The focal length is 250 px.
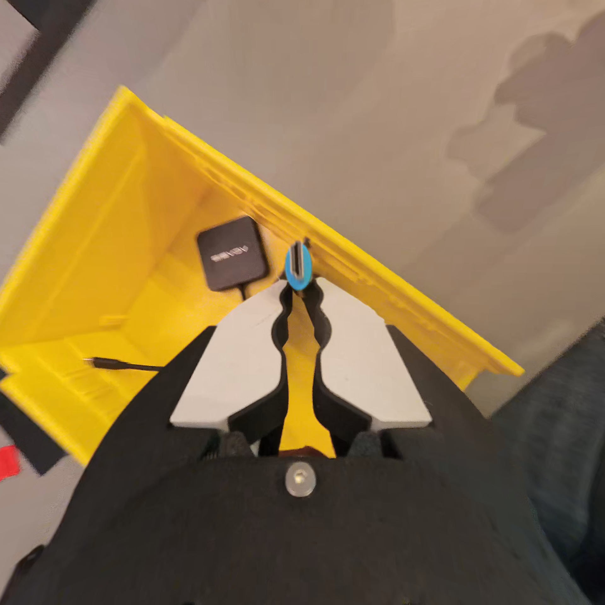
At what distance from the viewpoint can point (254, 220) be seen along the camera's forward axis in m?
0.240

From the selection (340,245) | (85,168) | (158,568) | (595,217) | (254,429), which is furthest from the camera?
(595,217)

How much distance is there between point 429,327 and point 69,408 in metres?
0.258

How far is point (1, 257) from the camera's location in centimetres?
30.0

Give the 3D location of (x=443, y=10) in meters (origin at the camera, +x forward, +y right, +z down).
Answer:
(0.221, 0.123, -0.254)

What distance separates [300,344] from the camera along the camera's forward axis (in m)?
0.245

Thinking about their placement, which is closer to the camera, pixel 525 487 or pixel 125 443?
pixel 125 443

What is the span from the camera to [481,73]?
21.7 cm

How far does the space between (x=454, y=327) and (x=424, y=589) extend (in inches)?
4.51

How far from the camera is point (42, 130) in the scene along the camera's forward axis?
0.288m

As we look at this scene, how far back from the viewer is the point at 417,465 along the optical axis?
54mm

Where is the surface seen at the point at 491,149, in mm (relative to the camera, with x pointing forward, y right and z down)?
(218, 162, -131)

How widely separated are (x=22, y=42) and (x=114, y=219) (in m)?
0.301

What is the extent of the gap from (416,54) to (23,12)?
1.434 feet

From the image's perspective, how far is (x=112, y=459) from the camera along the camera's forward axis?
2.19 inches

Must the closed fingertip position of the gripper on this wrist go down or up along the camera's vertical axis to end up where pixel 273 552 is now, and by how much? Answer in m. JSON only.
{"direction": "down", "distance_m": 0.050}

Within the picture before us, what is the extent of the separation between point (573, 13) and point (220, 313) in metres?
0.391

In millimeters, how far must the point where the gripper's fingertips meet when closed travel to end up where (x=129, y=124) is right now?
159

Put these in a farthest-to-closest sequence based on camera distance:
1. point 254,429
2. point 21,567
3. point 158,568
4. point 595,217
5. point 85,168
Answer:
point 21,567, point 595,217, point 85,168, point 254,429, point 158,568

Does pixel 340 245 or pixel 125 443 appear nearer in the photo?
pixel 125 443

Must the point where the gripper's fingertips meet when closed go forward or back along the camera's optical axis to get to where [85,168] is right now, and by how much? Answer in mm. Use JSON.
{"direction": "forward", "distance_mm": 21}

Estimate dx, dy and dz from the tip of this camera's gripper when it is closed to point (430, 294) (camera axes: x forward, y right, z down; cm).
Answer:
(8.6, 11.5, 0.3)

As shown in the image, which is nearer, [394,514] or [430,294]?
[394,514]

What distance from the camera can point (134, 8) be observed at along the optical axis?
26.8 cm

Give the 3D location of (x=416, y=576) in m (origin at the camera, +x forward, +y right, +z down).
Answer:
(0.038, 0.017, 0.041)

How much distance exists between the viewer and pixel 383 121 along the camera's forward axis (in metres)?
0.231

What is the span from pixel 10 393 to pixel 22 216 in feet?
0.780
